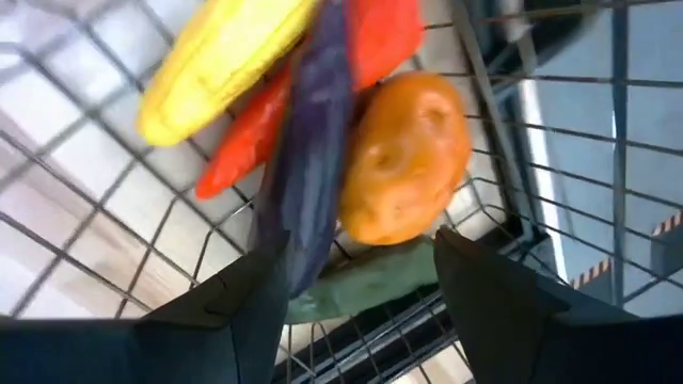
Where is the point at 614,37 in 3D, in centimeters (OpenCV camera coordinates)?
(18.1, -10.1, 22.8)

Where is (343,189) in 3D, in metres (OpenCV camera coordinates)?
(0.001, -0.001, 0.170)

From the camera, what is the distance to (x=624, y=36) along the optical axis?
230 millimetres

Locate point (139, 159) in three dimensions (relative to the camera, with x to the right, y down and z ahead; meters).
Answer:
(-0.104, -0.016, 0.179)

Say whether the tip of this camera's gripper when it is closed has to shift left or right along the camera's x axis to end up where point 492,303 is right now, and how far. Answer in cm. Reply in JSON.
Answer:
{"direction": "right", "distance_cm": 2.2}

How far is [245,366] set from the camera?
6.7 centimetres

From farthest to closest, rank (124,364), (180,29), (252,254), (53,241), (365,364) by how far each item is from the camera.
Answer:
1. (365,364)
2. (53,241)
3. (180,29)
4. (252,254)
5. (124,364)

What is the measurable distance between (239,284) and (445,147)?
0.13 m

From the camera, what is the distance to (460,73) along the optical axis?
0.21 meters

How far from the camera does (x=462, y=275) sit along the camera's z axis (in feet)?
0.29

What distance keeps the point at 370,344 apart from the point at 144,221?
19.3cm

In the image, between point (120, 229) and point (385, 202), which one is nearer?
point (385, 202)

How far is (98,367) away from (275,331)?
2.07 inches

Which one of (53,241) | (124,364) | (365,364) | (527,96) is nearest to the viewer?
(124,364)

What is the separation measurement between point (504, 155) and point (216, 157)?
187 mm

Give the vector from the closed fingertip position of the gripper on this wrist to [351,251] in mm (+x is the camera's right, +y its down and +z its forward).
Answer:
(-3, 24, 133)

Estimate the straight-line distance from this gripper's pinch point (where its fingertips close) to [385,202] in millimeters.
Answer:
62

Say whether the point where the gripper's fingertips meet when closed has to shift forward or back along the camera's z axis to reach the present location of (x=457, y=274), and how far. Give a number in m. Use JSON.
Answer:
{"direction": "back", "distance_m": 0.018}

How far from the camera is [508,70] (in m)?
0.19

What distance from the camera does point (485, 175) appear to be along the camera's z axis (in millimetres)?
256

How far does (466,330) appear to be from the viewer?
0.286 ft

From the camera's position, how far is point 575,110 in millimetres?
250

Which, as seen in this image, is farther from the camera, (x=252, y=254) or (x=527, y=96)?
(x=527, y=96)

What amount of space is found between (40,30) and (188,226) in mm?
112

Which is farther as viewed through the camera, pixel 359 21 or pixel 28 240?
pixel 28 240

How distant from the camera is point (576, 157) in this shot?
0.27 metres

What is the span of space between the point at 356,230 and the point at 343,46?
0.291 feet
